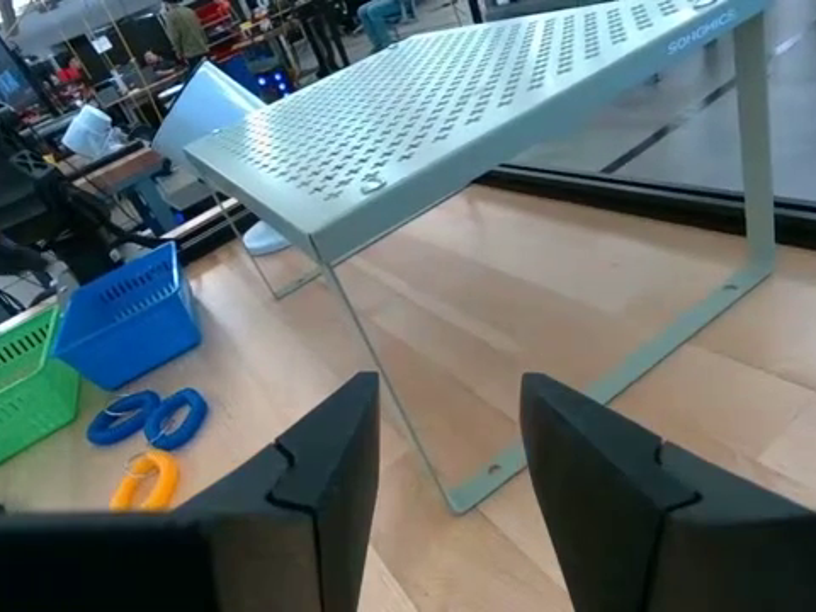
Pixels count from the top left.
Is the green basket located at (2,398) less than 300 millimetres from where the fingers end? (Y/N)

N.

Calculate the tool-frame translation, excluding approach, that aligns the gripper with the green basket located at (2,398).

318 millimetres left / 159 millimetres down.

